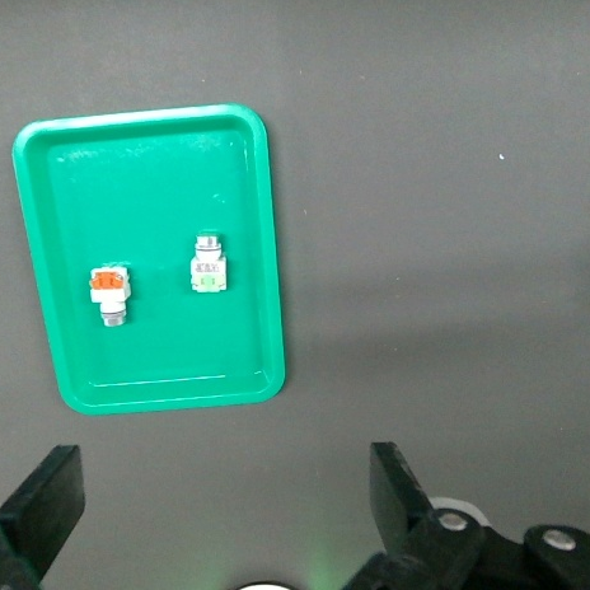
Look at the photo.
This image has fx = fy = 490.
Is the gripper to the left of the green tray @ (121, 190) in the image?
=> No.
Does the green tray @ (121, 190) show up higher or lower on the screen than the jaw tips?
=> Higher.
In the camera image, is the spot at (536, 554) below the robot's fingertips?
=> Yes.
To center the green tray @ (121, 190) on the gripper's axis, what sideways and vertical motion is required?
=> Left: 14.2 cm, up: 13.9 cm.
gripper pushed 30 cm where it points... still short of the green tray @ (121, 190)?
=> Yes.
